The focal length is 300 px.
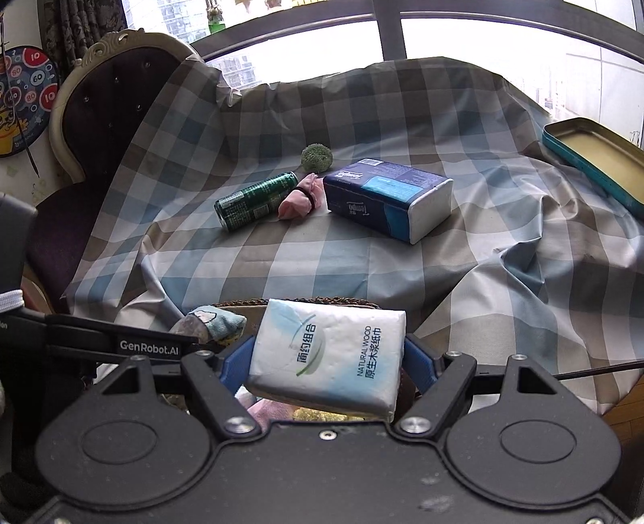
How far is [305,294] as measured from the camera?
0.34m

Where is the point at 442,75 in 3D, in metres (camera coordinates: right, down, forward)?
(0.270, -0.457, 0.582)

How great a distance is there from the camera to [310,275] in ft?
1.17

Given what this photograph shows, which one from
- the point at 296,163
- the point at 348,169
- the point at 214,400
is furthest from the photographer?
the point at 296,163

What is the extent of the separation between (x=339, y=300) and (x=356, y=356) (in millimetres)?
189

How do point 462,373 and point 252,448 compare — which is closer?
point 252,448

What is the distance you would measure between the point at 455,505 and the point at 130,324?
1.329 feet

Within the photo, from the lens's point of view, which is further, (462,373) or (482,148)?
(482,148)

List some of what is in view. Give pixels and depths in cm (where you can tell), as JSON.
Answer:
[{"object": "dartboard", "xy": [24, 100]}, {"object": "large window", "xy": [483, 32]}, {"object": "checked cloth", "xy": [362, 265], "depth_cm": 35.0}, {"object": "dark padded chair", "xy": [108, 105], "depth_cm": 58.1}]

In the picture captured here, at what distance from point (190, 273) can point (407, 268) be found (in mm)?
302

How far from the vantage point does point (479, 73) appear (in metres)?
0.56

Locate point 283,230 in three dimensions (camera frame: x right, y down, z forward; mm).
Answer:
(-70, -53, 443)

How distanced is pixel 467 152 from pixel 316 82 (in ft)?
1.30

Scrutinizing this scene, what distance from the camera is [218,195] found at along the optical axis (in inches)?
24.44

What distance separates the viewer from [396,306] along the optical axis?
1.033 ft

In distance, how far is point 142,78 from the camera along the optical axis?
589mm

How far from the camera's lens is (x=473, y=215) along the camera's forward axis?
1.231ft

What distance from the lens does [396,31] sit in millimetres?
619
